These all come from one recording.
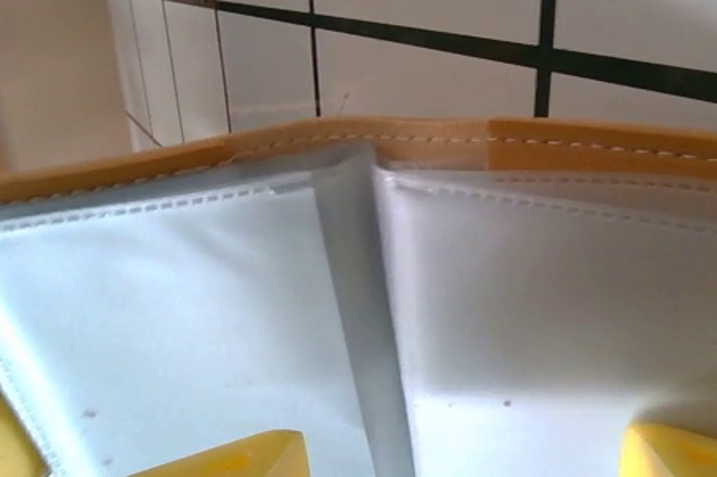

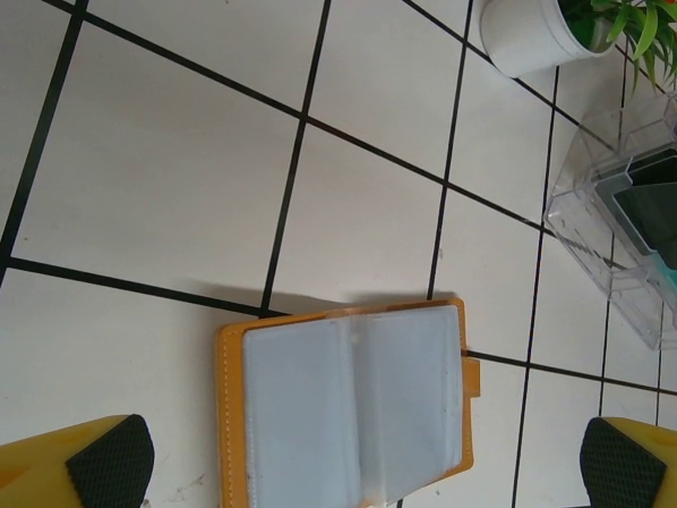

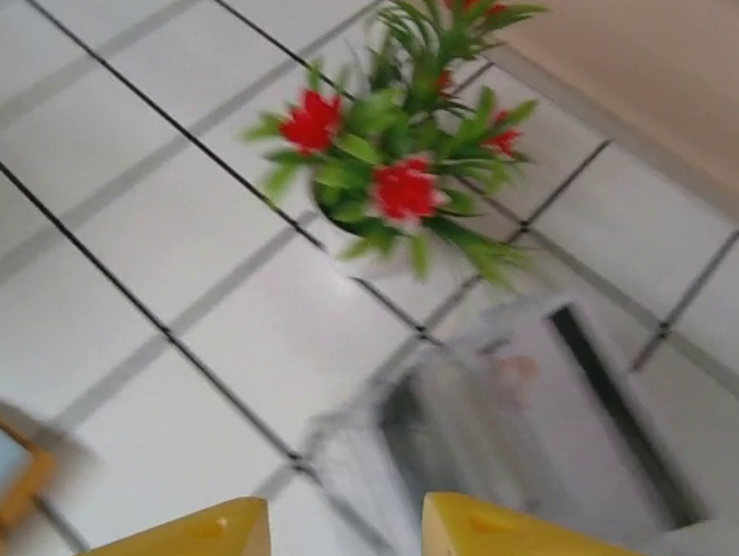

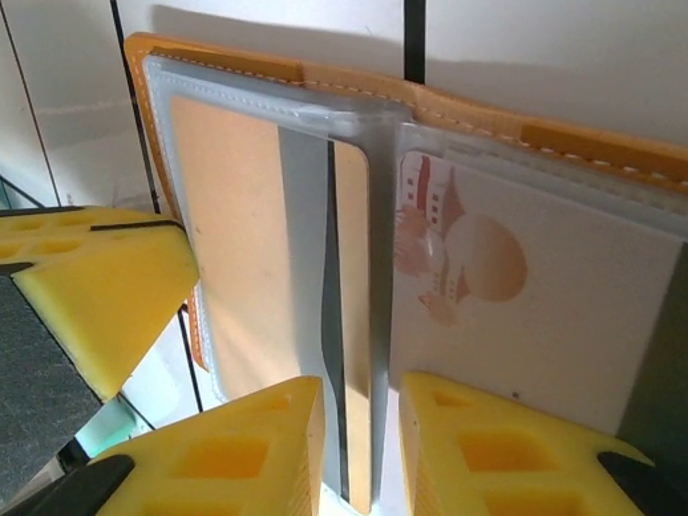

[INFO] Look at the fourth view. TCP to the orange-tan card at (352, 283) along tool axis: 0.006 metres
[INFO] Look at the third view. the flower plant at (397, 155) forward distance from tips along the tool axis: 0.193 metres
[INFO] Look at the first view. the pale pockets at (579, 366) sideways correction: right 0.015 metres
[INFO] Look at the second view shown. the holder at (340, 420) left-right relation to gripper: left
